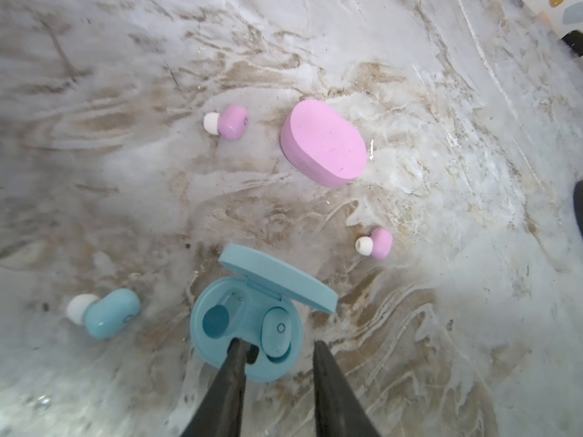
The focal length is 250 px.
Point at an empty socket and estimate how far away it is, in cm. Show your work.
Location: (215, 321)
Opposite edges: (215, 305), (236, 326)
Apparent size = √((236 - 215)² + (326 - 305)²) = 30 px
Actual size ≈ 1.4 cm
Depth = focal length × actual size / apparent size = 250 × 1.4 / 30 = 11.7 cm
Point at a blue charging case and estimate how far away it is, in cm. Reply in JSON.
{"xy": [276, 278], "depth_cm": 9.7}
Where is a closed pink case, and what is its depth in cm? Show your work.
Location: (325, 144)
Opposite edges: (288, 117), (360, 175)
Apparent size = √((360 - 288)² + (175 - 117)²) = 92 px
Actual size ≈ 5.8 cm
Depth = focal length × actual size / apparent size = 250 × 5.8 / 92 = 15.8 cm
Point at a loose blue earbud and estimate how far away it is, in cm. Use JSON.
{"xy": [111, 312], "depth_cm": 10.7}
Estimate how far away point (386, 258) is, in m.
0.185
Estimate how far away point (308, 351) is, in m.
0.149
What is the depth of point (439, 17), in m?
0.286
